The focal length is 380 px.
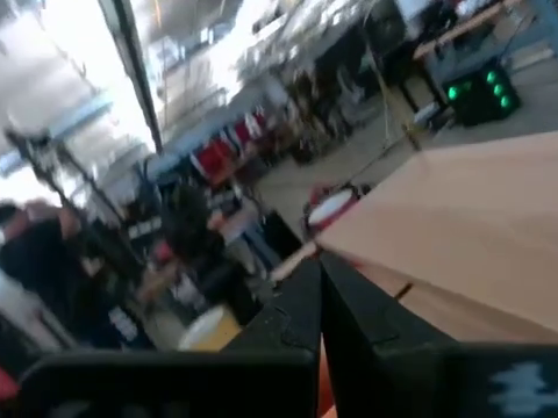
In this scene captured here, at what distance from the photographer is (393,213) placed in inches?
15.13

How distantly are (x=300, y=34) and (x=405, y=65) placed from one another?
1100 mm

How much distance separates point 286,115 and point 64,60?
1.919 m

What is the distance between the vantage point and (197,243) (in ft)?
2.248

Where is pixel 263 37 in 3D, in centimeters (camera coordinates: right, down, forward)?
(-13.0, -142.9, 311.8)

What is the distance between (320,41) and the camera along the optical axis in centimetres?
321.7

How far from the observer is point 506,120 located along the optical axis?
9.159ft

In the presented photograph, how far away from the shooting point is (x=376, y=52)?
8.041ft

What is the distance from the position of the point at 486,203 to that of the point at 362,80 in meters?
3.209

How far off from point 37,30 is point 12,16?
0.411 ft

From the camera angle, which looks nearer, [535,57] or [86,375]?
[86,375]

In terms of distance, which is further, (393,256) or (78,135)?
(78,135)

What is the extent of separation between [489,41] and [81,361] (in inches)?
114.82

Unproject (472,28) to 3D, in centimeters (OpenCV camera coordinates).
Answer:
(120.8, -112.8, 231.5)

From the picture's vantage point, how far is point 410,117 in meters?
3.058

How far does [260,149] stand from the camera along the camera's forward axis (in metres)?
3.602

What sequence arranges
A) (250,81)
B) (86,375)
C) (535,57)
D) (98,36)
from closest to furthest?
1. (86,375)
2. (98,36)
3. (535,57)
4. (250,81)

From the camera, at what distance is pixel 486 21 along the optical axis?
228.0 cm

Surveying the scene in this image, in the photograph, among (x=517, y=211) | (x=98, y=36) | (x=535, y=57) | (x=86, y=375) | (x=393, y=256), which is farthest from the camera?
(x=535, y=57)

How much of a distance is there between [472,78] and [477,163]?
9.202ft

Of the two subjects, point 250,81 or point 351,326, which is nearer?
point 351,326

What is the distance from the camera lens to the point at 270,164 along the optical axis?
12.009 feet

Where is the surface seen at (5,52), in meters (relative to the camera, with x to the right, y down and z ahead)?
(-1.384, -0.791, 1.887)
